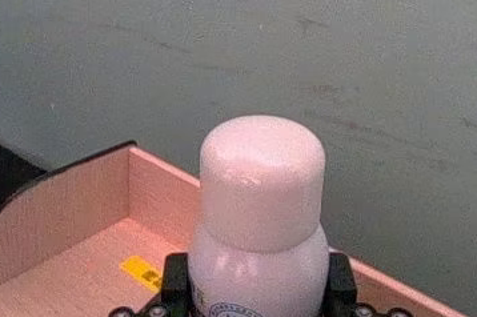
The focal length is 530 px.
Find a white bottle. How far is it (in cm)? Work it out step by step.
Position in the image: (257, 253)
Edge pixels: (189, 252), (326, 249)
Apparent size = √((326 - 189)² + (252 - 249)²) = 137 px
Physical size ≈ 3.8 cm
Distance = focal length × physical size / apparent size = 530 × 3.8 / 137 = 14.7 cm
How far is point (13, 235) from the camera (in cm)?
28.8
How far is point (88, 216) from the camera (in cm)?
32.9
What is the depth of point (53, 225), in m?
0.309
